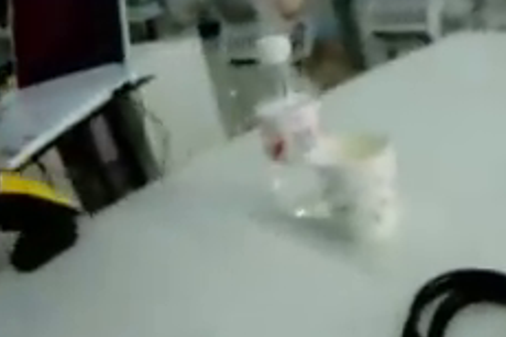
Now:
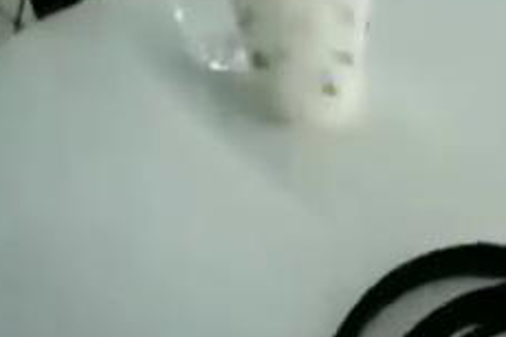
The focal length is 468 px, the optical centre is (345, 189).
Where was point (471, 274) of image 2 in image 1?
[456, 281]
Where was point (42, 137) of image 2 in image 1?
[204, 265]
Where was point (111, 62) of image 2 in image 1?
[227, 217]
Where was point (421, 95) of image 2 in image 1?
[424, 213]
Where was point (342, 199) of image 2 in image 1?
[395, 269]
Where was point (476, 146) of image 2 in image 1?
[456, 233]
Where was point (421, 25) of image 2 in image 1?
[417, 169]
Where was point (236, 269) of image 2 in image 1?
[354, 306]
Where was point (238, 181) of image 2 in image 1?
[341, 270]
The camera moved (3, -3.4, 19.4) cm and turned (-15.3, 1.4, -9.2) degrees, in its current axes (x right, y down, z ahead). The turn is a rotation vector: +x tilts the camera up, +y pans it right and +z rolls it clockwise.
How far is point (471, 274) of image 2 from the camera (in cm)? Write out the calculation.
Same point in image 1: (456, 281)
Lens distortion: too large to triangulate
Depth ≈ 14.7 cm
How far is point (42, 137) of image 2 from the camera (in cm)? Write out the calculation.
Same point in image 1: (204, 265)
Lens distortion: too large to triangulate
Depth ≈ 22.6 cm
